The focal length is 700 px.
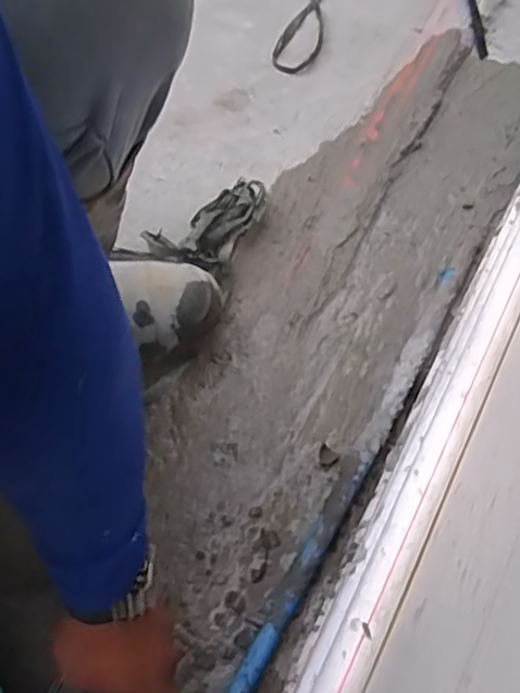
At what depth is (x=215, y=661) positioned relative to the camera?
0.62 m

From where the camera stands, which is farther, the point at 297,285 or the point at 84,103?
the point at 297,285

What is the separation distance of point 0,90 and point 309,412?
522mm

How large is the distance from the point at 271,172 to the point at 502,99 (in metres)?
0.33

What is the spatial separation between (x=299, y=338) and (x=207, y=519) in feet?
0.72

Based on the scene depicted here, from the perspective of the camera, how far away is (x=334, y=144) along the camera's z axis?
88.6cm

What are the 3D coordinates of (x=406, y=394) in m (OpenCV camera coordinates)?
(0.147, 0.049, 0.699)

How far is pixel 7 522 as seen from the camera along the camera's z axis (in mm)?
704

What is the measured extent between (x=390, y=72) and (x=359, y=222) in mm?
248

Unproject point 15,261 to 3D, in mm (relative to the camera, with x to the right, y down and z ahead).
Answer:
(-99, -34, 284)

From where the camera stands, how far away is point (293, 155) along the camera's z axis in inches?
34.63

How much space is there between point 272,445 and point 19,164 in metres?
0.48

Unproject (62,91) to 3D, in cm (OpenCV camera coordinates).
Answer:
(-10.2, -13.1, 36.6)

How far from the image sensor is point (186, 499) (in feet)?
2.25

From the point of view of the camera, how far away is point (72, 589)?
0.45 m

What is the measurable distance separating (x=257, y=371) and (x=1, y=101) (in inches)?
20.03

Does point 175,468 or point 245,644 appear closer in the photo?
point 245,644

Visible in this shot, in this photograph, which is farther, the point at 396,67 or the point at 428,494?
the point at 396,67

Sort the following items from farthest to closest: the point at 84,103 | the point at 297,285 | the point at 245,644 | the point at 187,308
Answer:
the point at 297,285 > the point at 187,308 > the point at 245,644 > the point at 84,103

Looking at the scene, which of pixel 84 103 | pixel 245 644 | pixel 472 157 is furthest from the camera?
pixel 472 157

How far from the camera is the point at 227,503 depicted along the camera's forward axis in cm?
68.3

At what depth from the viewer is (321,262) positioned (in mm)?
808

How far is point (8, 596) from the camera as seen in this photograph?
64.3 cm
